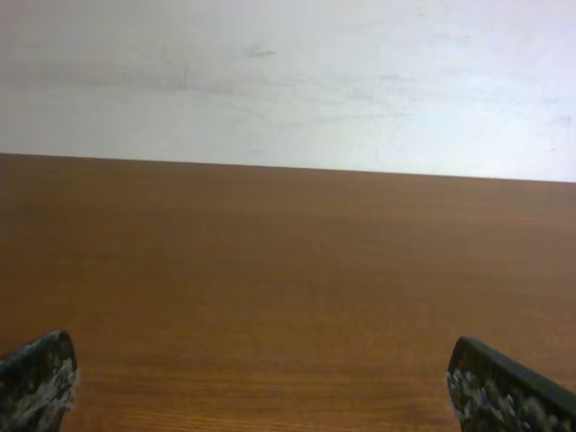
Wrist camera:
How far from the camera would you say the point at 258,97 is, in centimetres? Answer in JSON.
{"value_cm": 57.6}
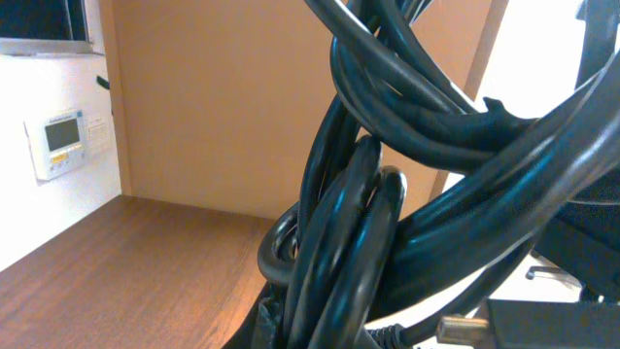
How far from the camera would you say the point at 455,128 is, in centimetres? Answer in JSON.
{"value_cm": 7.8}
